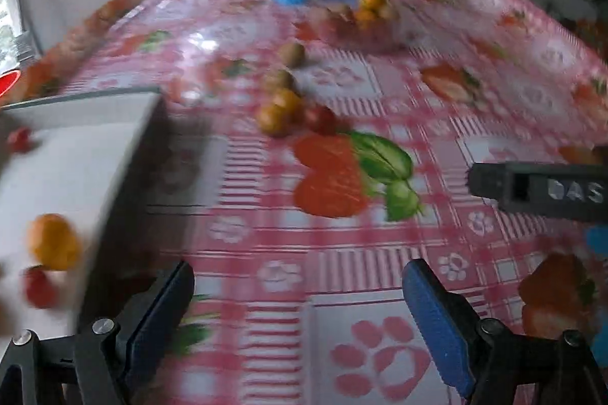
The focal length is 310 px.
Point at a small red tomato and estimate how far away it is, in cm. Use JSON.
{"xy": [321, 118], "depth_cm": 22.1}
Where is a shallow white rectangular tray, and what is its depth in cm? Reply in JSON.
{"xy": [98, 143], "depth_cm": 22.2}
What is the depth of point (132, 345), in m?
0.062
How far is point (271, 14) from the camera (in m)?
0.414
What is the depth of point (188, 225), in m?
0.178
